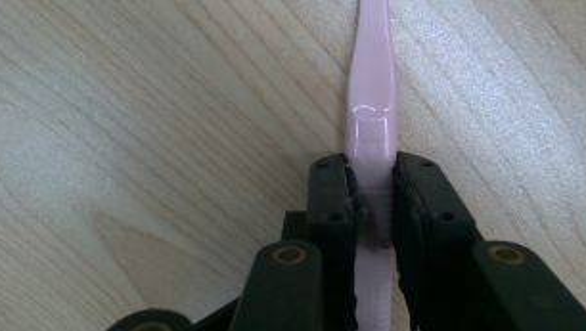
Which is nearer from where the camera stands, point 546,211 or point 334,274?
point 334,274

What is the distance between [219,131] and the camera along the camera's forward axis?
0.111m

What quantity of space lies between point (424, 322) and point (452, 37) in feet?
0.224

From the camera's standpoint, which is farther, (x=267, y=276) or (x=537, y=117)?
(x=537, y=117)

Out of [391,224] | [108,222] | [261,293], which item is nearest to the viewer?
[261,293]

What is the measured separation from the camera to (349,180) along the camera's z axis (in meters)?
0.088

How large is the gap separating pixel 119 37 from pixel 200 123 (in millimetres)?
29

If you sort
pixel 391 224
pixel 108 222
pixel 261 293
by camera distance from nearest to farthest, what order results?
pixel 261 293 → pixel 391 224 → pixel 108 222

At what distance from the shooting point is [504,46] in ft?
0.328

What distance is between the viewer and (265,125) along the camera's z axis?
11.0 centimetres

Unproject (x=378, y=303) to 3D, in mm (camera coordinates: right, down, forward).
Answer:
(20, 32, 95)

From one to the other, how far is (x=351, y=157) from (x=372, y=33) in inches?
1.33

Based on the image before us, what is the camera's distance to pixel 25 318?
127mm

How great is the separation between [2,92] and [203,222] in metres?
0.062

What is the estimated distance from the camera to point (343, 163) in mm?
89

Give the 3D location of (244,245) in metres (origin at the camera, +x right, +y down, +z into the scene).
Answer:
(-0.013, 0.022, 0.116)

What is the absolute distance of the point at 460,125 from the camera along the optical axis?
104mm

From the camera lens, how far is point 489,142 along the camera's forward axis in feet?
0.342

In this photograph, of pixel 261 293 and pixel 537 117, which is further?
pixel 537 117

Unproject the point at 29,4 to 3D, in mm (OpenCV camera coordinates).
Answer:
(-66, -41, 111)

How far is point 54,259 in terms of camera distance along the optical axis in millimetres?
123

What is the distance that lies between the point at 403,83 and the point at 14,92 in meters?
0.101
